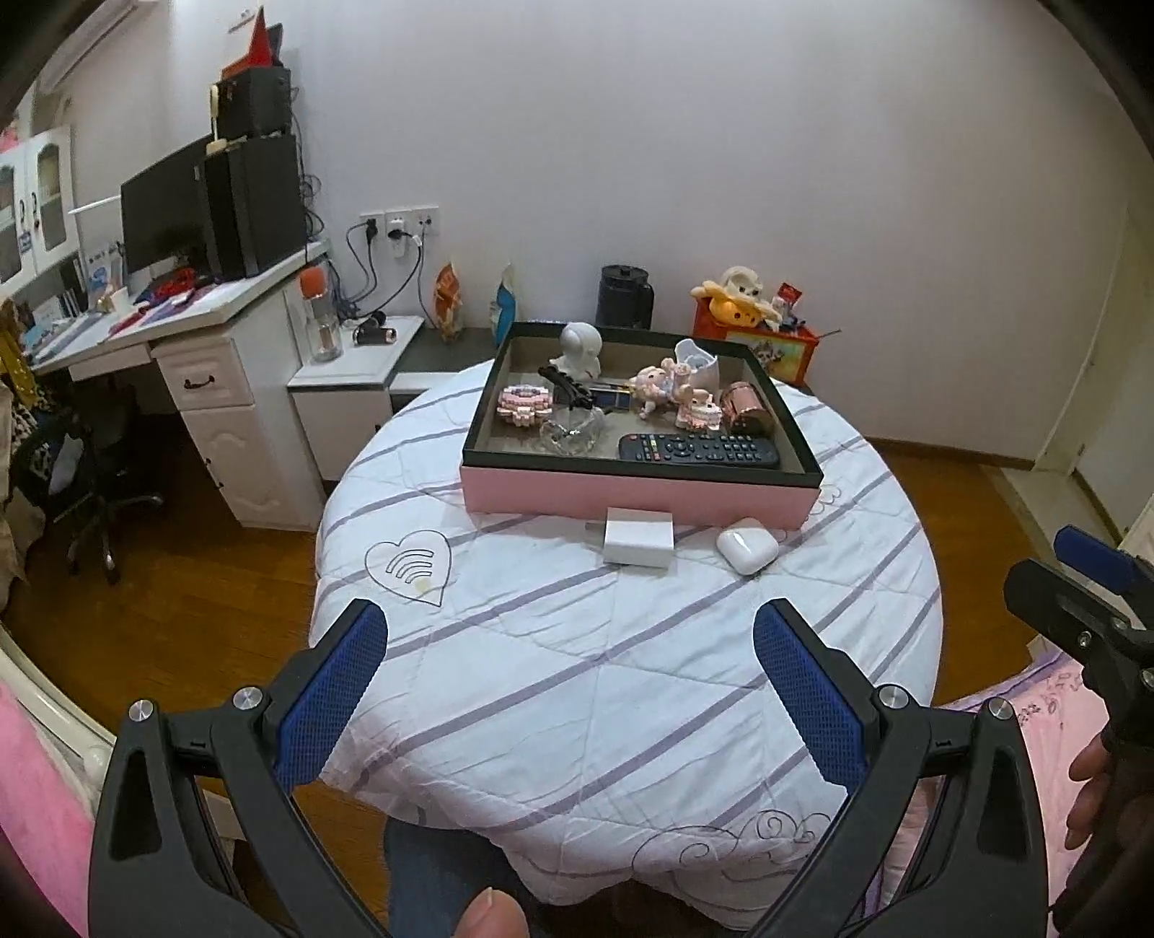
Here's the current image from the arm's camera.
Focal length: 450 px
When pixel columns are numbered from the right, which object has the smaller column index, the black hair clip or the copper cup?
The copper cup.

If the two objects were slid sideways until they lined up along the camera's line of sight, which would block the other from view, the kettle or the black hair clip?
The black hair clip.

